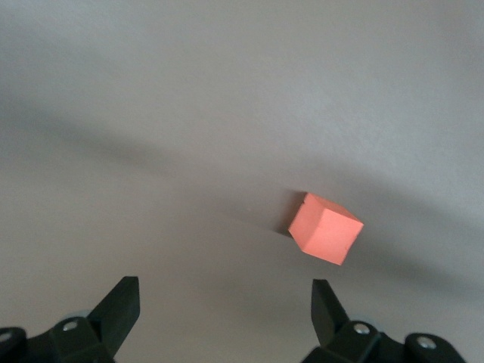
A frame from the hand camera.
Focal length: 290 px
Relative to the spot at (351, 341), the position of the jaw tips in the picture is higher.
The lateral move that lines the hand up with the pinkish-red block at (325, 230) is 4.2 inches right.
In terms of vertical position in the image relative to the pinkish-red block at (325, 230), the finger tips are further down.
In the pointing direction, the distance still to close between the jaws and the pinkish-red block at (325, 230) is 7.4 inches.
